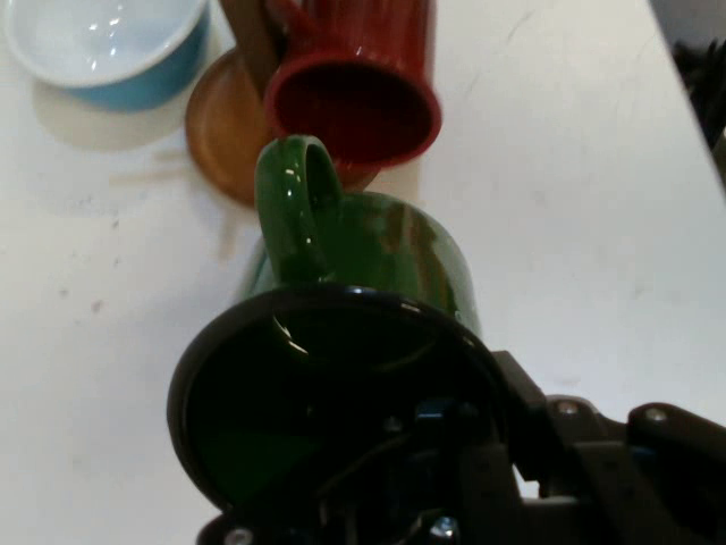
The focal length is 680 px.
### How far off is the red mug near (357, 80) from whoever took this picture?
45.6 centimeters, roughly.

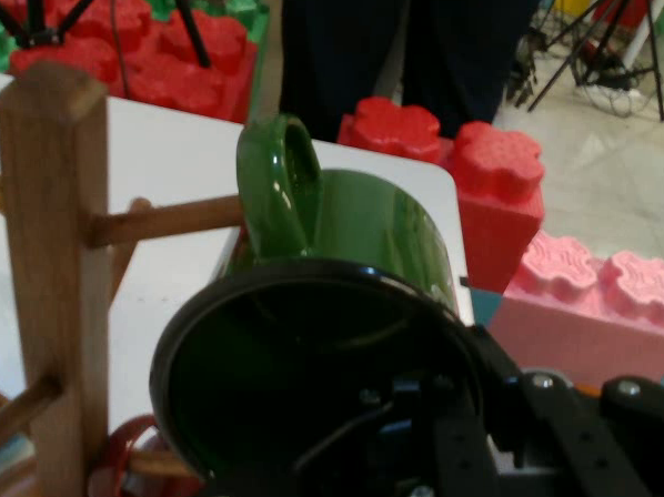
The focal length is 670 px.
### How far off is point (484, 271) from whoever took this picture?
99.7 centimeters, roughly.

